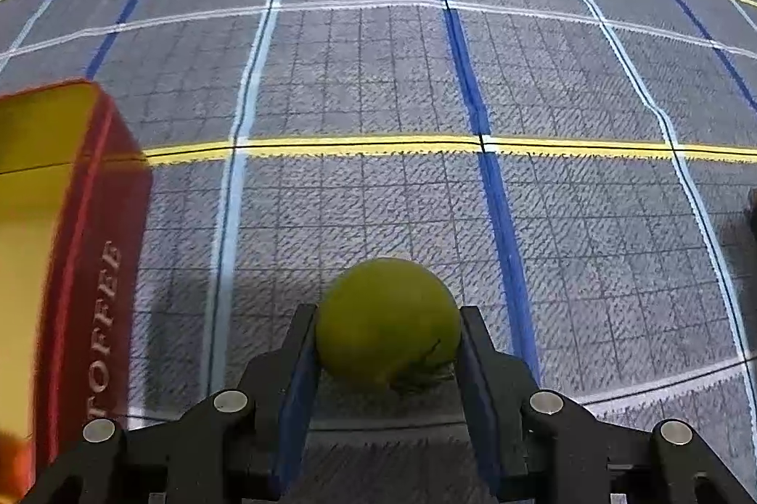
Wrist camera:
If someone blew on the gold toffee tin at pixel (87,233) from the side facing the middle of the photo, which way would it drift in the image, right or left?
left
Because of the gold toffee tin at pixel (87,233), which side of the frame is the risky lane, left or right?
left
